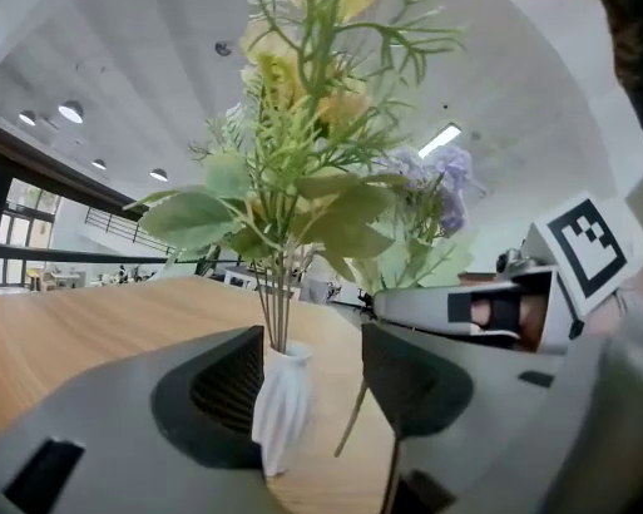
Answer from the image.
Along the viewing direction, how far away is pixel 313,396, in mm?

268 mm

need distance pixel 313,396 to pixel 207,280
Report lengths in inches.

32.3 in

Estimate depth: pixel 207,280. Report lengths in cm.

86.1 cm

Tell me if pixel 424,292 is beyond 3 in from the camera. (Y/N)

Y

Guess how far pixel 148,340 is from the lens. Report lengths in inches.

9.3 in

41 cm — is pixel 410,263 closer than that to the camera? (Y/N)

Y

